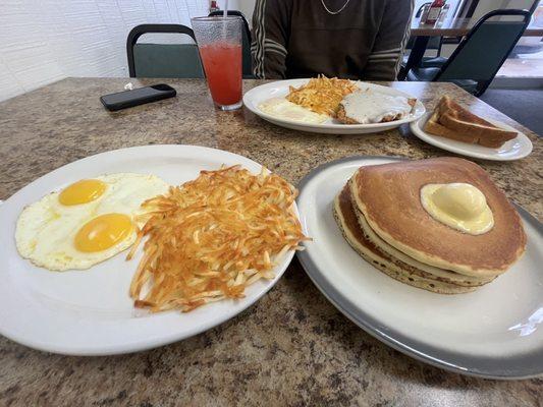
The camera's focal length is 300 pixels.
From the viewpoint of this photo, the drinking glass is 0.433 meters away.
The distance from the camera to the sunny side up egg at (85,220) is 0.281 meters.
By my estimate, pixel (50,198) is 0.292 meters from the camera.
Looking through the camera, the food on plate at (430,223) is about 0.236 meters away.
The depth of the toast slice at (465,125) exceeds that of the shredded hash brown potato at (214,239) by 0.130 meters.
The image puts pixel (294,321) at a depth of 0.223 meters.
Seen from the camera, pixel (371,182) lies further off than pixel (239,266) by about 0.039 meters.
